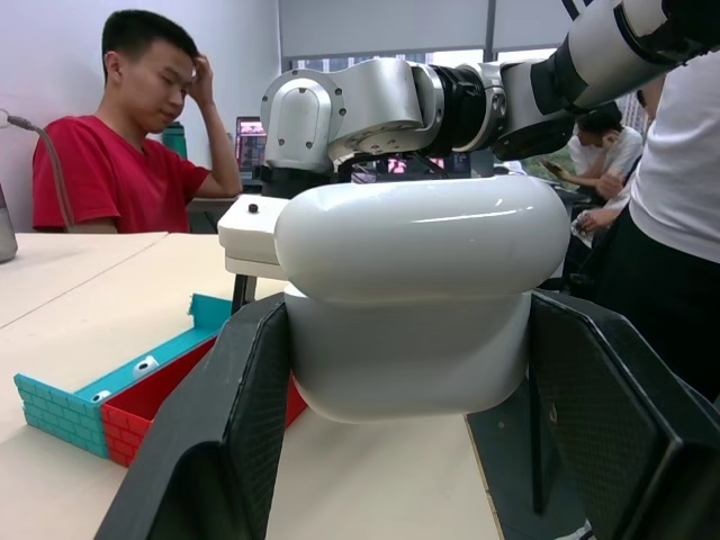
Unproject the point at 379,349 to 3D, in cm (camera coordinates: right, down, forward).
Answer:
(0.4, 1.5, 8.8)

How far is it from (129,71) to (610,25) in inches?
37.68

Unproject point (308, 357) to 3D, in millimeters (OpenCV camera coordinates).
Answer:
(-10, 17, 90)

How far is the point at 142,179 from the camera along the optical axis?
0.975 metres

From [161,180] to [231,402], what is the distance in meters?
1.097

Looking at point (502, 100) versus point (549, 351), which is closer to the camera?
point (549, 351)

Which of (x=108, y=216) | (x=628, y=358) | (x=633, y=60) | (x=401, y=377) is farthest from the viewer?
(x=108, y=216)

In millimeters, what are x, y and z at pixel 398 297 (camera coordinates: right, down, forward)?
(7, 5, 80)

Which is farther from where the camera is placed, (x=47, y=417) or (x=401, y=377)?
(x=47, y=417)

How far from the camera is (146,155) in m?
1.009

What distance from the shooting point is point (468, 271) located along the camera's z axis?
7.7cm

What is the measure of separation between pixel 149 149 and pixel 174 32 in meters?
0.259

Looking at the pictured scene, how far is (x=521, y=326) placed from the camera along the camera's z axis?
0.295 ft

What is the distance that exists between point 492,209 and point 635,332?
0.031m

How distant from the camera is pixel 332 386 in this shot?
91 millimetres

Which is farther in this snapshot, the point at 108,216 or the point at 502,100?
the point at 108,216

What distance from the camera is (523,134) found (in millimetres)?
345

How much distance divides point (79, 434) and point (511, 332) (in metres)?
0.284

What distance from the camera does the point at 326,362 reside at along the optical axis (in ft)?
0.294

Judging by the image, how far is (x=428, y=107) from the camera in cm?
30.9

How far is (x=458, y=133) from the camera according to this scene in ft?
1.109

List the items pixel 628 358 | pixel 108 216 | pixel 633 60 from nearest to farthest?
1. pixel 628 358
2. pixel 633 60
3. pixel 108 216

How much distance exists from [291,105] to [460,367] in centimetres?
25.1
